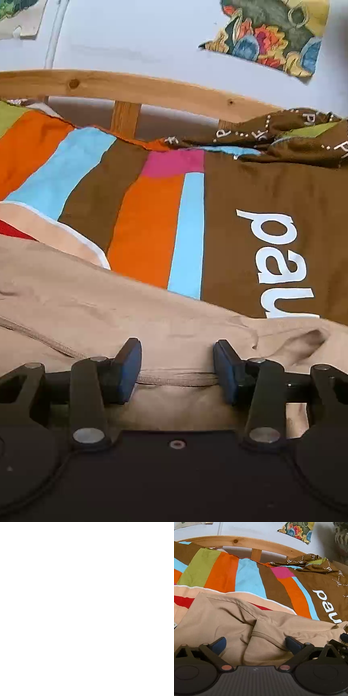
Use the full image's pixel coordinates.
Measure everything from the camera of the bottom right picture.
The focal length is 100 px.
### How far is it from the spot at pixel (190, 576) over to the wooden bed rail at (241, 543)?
roughly 11.5in

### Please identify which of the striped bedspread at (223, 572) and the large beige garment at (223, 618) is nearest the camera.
the large beige garment

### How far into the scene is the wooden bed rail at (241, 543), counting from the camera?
roughly 15.0in

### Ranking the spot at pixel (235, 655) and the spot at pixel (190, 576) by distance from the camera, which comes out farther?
the spot at pixel (190, 576)

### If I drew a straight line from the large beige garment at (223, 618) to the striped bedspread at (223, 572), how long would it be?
roughly 7.8in

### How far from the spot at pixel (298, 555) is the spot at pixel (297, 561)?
roughly 1.8in

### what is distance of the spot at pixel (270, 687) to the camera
roughly 1.5in

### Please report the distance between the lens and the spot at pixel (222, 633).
roughly 5.7in

